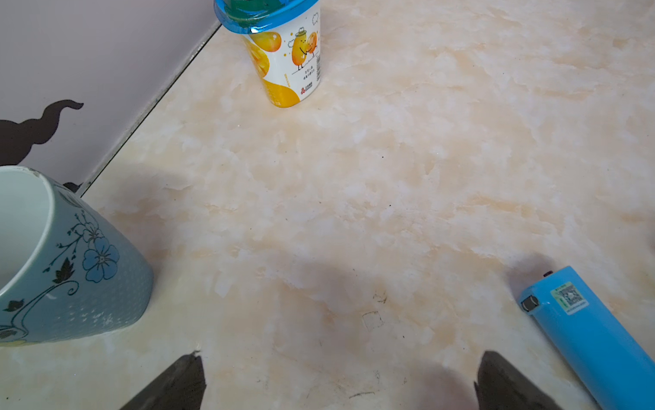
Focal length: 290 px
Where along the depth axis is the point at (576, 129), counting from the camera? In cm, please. 26.5 cm.
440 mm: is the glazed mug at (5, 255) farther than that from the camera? Nope.
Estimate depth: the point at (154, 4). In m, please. 0.370 m.
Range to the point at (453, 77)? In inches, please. 12.2 in.
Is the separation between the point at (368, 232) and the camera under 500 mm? Yep.
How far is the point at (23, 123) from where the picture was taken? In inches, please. 11.5 in.
